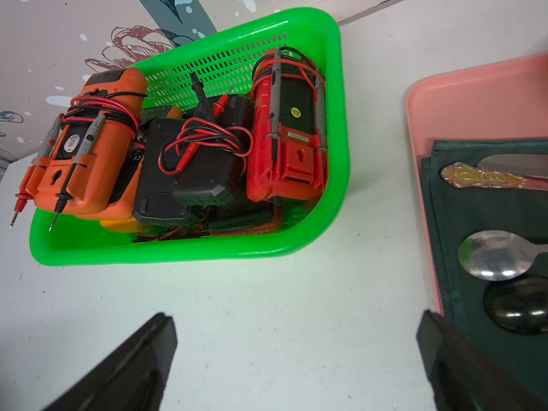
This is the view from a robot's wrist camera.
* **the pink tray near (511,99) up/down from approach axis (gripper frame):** 3.6 centimeters up
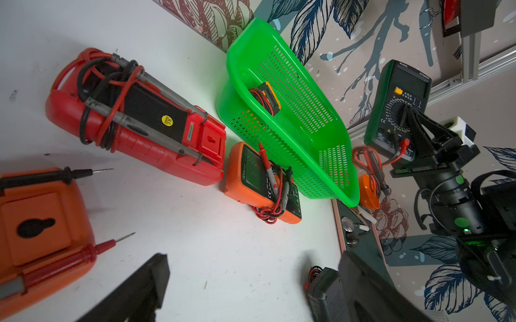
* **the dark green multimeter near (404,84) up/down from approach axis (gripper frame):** 5.1 centimeters up
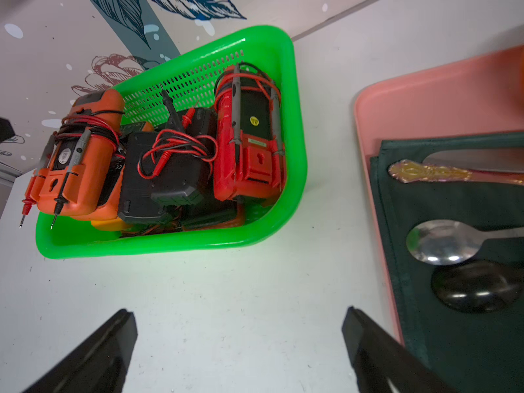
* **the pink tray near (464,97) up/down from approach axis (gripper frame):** 6.9 centimeters up
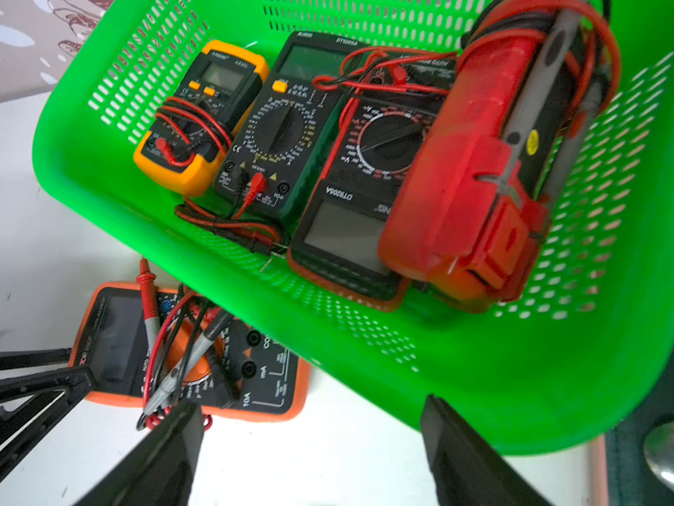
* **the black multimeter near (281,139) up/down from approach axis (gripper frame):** 5.9 centimeters up
